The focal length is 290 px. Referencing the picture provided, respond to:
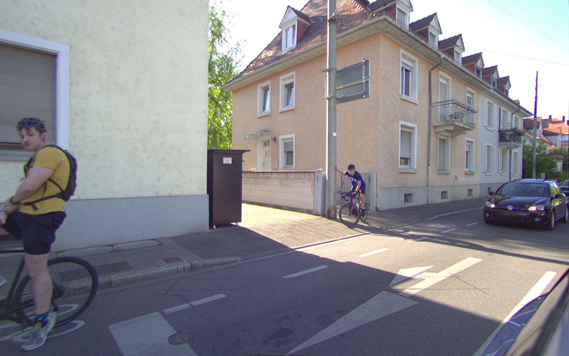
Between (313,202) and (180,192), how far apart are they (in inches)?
191

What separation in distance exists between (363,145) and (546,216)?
20.8ft

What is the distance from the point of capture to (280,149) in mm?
16897

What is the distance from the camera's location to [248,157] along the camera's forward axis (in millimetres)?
19467

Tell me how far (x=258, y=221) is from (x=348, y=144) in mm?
6677

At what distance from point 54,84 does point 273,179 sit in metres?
7.74

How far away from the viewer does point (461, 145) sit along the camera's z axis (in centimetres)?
1789

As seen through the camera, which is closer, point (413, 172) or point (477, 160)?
point (413, 172)

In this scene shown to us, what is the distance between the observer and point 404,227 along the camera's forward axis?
28.6 feet

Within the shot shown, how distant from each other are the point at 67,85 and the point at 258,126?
530 inches

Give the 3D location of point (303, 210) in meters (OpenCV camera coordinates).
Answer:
(0.83, 1.25, 10.56)

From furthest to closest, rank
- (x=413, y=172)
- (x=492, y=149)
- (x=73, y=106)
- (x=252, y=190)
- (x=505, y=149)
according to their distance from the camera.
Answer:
(x=505, y=149) → (x=492, y=149) → (x=413, y=172) → (x=252, y=190) → (x=73, y=106)

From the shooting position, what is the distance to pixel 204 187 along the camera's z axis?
7.19m

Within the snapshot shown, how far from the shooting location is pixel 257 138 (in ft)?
61.1

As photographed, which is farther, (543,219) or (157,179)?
(543,219)

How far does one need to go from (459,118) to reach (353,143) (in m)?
6.17

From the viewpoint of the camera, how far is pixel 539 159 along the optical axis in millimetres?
31312

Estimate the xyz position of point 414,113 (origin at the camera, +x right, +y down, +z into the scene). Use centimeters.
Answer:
(636, -280, 1403)

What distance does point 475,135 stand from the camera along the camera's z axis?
19.6 m

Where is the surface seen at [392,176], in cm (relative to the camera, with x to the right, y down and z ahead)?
(489, 7, 1283)

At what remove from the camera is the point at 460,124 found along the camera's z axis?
15710mm

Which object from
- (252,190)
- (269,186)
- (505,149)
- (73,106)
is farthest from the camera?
(505,149)

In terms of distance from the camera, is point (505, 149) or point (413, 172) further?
point (505, 149)
